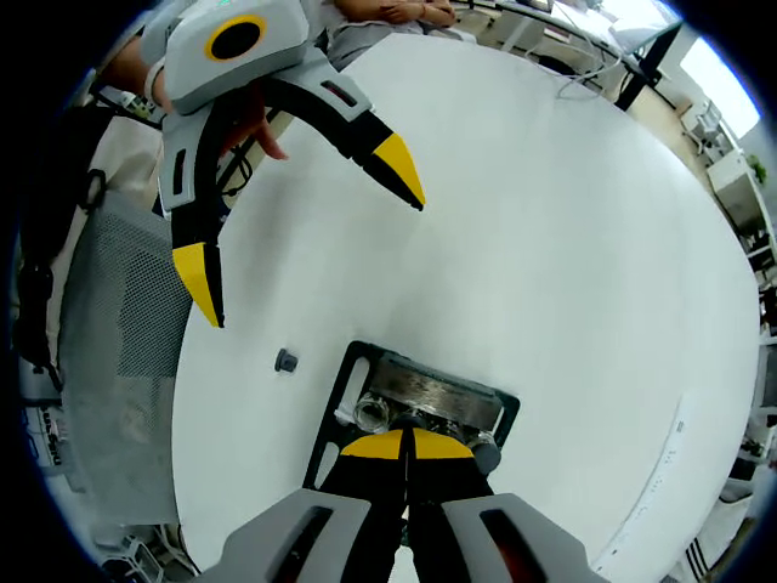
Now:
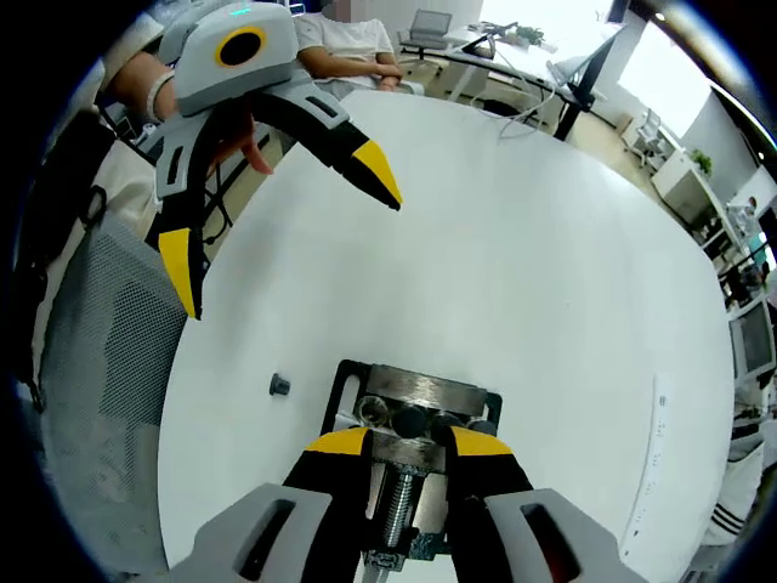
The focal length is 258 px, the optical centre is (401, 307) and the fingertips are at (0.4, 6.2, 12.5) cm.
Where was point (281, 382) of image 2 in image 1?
[288, 358]
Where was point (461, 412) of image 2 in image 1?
[470, 424]
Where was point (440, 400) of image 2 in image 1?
[448, 408]
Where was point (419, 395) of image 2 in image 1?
[426, 400]
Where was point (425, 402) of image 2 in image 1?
[432, 409]
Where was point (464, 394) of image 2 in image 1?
[476, 404]
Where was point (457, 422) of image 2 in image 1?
[458, 434]
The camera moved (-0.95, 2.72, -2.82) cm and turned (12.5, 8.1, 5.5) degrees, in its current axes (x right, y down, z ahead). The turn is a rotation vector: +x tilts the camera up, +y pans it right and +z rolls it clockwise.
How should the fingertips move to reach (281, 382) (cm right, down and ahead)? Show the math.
Match in image 1: (288, 358)
Lens distortion: large, but it mostly cancels out here
Without the rotation = (288, 358) rotated by (-12.5, -8.1, -5.5) degrees = (239, 442)
Shift in y = 442 − 382 = 60 px
Pixels from centre = 442 − 307 = 135 px
Depth = (focal length × move down − pixels from centre × move ahead) ÷ shift = (258 × 2.72 − 135 × (-2.82)) ÷ 60 = (701.76 − (-380.7)) ÷ 60 = 1082.46 ÷ 60 = 18.0 cm
Right of the camera ≈ -9.3 cm
Down from the camera ≈ 5.8 cm
From the fingertips = (right, down, depth) − fingertips = (-9.3, 5.8, 18.0) − (0.4, 6.2, 12.5) = (-9.7, -0.4, 5.5) cm
Would the fingertips close on that exact spot? no
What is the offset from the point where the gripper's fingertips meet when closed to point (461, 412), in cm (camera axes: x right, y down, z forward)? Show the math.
Match in image 1: (470, 424)
Lens distortion: small
Without the rotation = (470, 424) rotated by (-12.5, -8.1, -5.5) degrees = (453, 489)
Shift in y = 489 − 412 = 77 px
Pixels from centre = 489 − 307 = 182 px
Depth = (focal length × move down − pixels from centre × move ahead) ÷ shift = (258 × 2.72 − 182 × (-2.82)) ÷ 77 = (701.76 − (-513.24)) ÷ 77 = 1215 ÷ 77 = 15.8 cm
Right of the camera ≈ 4.0 cm
Down from the camera ≈ 7.0 cm
From the fingertips = (right, down, depth) − fingertips = (4.0, 7.0, 15.8) − (0.4, 6.2, 12.5) = (3.6, 0.8, 3.3) cm
Would the fingertips close on that exact spot? no
